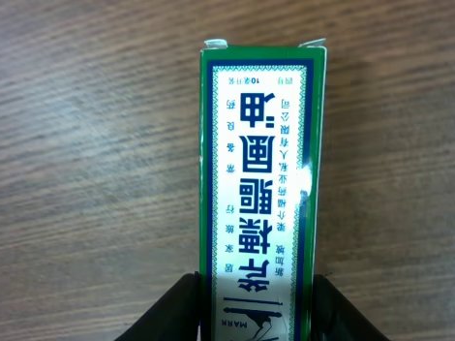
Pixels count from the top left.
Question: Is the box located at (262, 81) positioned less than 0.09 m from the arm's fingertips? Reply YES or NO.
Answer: YES

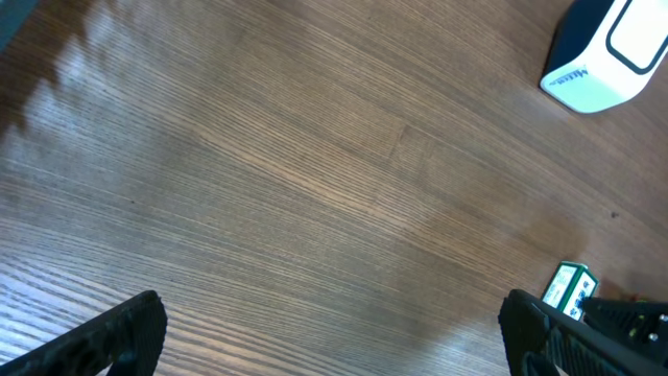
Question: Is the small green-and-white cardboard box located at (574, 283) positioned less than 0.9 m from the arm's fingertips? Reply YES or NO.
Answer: YES

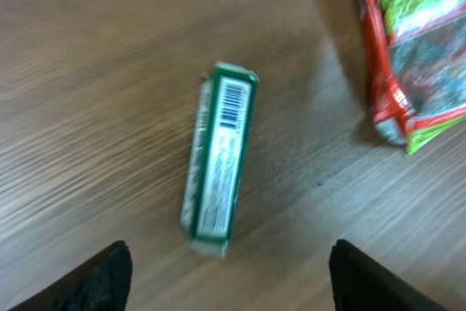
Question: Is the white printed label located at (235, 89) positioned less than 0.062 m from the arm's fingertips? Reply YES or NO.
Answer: NO

